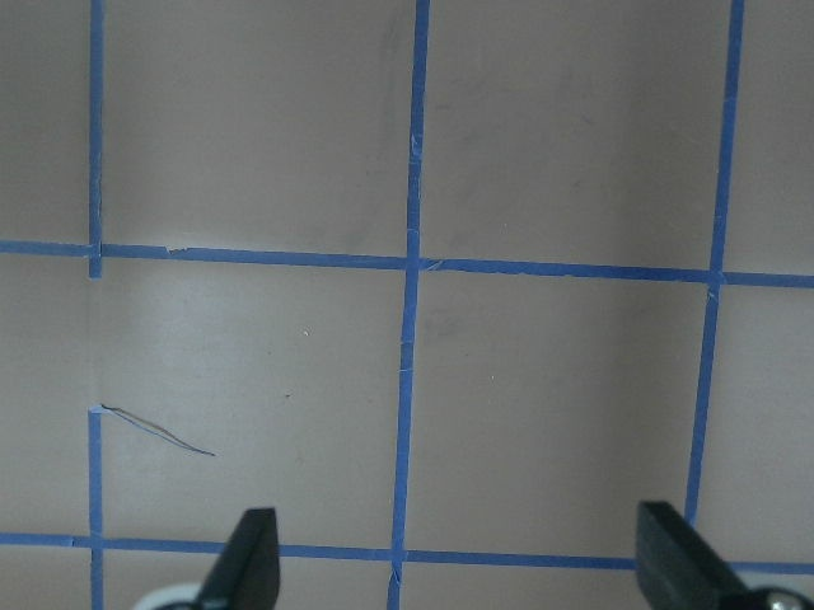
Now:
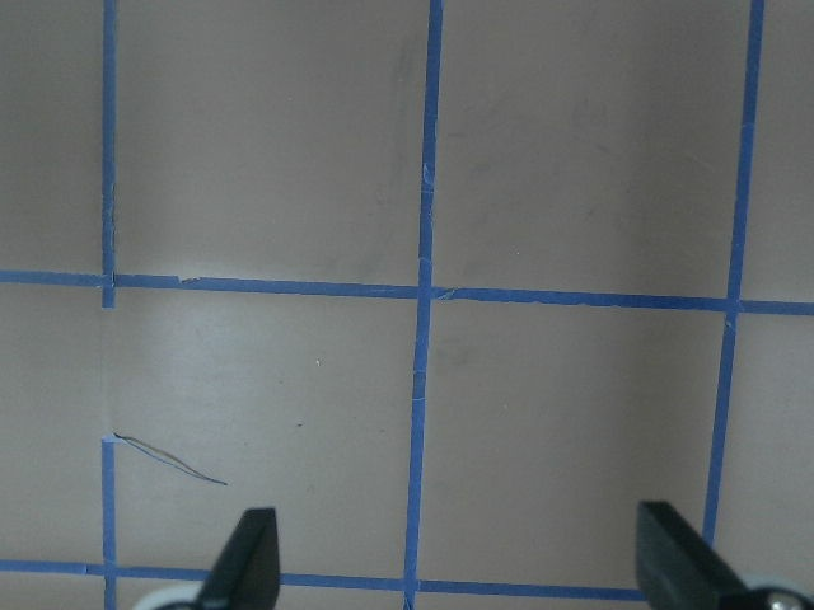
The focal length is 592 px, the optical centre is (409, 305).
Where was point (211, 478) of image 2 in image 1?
[199, 449]
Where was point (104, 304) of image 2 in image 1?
[91, 274]
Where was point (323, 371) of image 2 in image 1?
[311, 342]
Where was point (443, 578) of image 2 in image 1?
[430, 548]
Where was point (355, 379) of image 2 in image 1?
[343, 350]
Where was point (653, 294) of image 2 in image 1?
[637, 265]
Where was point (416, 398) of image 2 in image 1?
[404, 368]
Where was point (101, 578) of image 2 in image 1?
[87, 551]
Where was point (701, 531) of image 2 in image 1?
[685, 504]
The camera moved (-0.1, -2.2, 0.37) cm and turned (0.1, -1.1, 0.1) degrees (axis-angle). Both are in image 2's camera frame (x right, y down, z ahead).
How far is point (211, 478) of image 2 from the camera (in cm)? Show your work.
Same point in image 1: (199, 449)
Lens distortion: small
Corrected for the turn = (199, 449) rotated by (-0.1, 1.1, -0.1) degrees = (212, 449)
Shift in y = 449 − 478 = -29 px
Pixels from centre = 449 − 305 = 144 px
Depth = (focal length × move down − pixels from centre × move ahead) ÷ shift = (592 × (-2.2) − 144 × 0.37) ÷ (-29) = (-1302.4 − 53.28) ÷ (-29) = -1355.68 ÷ (-29) = 46.7 cm
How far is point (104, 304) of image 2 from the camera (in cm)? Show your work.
Same point in image 1: (91, 274)
Lens distortion: small
Corrected for the turn = (91, 274) rotated by (-0.1, 1.1, -0.1) degrees = (105, 276)
Shift in y = 276 − 304 = -28 px
Pixels from centre = 276 − 305 = -29 px
Depth = (focal length × move down − pixels from centre × move ahead) ÷ shift = (592 × (-2.2) − (-29) × 0.37) ÷ (-28) = (-1302.4 − (-10.73)) ÷ (-28) = -1291.67 ÷ (-28) = 46.1 cm
